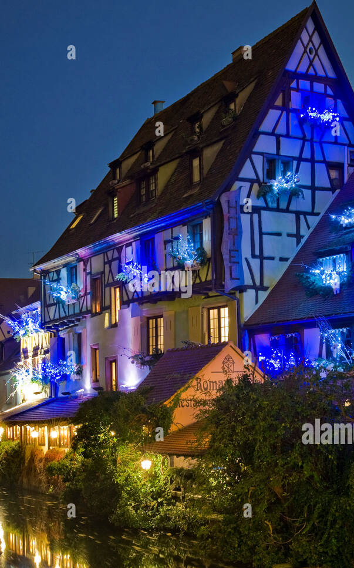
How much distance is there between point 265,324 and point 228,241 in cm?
298

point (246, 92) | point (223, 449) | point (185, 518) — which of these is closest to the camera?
point (223, 449)

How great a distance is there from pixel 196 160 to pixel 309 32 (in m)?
5.89

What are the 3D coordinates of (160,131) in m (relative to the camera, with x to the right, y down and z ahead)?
(-0.71, -6.53, 36.18)

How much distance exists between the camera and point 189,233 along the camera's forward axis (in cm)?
2924

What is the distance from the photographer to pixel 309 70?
1159 inches

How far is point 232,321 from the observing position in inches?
1080

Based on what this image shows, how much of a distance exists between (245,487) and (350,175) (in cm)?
1627

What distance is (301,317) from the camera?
978 inches

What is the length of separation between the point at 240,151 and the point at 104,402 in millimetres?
9248

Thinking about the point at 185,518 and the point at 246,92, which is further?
the point at 246,92

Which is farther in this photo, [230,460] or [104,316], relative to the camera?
[104,316]

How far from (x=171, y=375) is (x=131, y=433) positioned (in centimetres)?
234

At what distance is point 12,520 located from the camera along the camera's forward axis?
25215 mm

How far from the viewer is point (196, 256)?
28.2 metres

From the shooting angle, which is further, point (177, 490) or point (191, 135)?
point (191, 135)

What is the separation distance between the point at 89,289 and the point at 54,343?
17.8 ft

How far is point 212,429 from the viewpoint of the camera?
57.1ft

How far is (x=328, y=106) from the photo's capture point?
1158 inches

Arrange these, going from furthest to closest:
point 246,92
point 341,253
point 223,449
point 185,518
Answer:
point 246,92
point 341,253
point 185,518
point 223,449

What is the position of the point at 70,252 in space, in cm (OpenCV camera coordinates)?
(-473, -138, 3735)

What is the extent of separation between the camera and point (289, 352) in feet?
83.6

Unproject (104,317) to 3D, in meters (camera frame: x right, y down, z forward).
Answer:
(-3.01, 1.40, 34.98)
